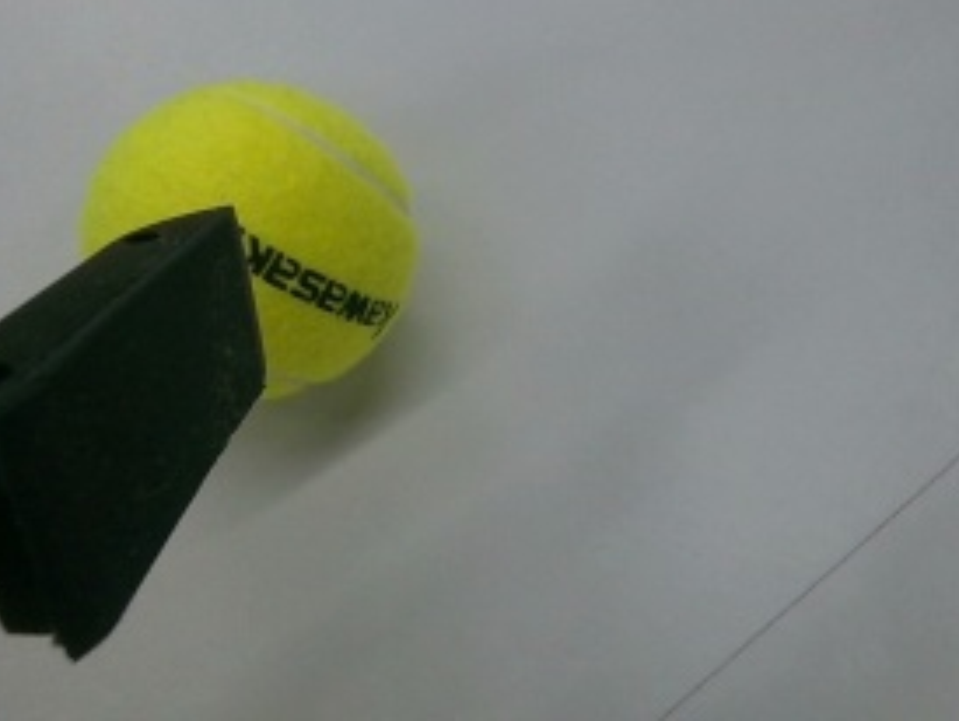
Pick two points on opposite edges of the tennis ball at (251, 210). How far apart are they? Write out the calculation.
True span ≈ 6.0 cm
Opposite edges: (139, 121), (391, 322)
Span in pixels = √((391 - 139)² + (322 - 121)²) = 322 px
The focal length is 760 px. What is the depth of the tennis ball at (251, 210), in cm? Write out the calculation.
Distance from the camera = focal length · true span / span in pixels = 760 · 6.0 / 322 = 14.2 cm
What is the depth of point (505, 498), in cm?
17.3
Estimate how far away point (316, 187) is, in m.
0.139
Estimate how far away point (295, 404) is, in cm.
17.7
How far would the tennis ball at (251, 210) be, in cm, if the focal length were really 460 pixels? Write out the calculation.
Distance from the camera = focal length · true span / span in pixels = 460 · 6.0 / 322 = 8.6 cm
